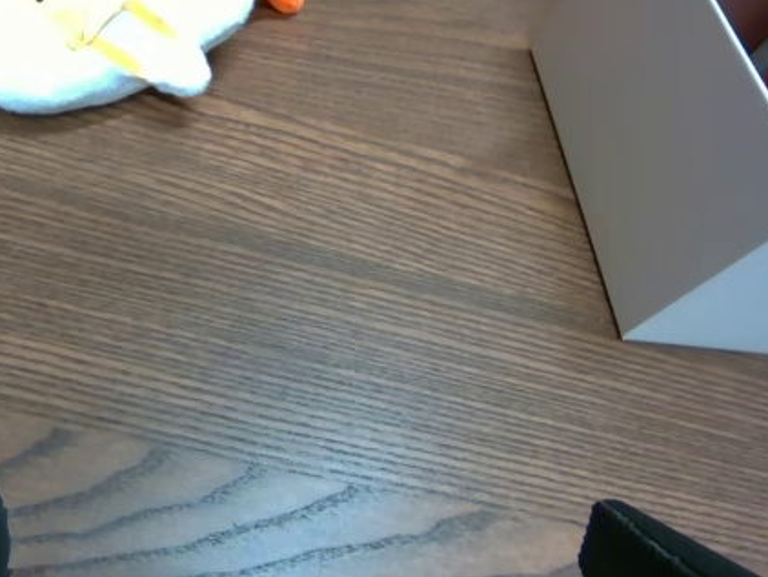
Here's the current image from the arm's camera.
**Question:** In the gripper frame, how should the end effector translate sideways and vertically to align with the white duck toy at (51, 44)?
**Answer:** You'd move 0.090 m left and 0.065 m up.

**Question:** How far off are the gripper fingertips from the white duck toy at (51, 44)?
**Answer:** Distance is 0.197 m.

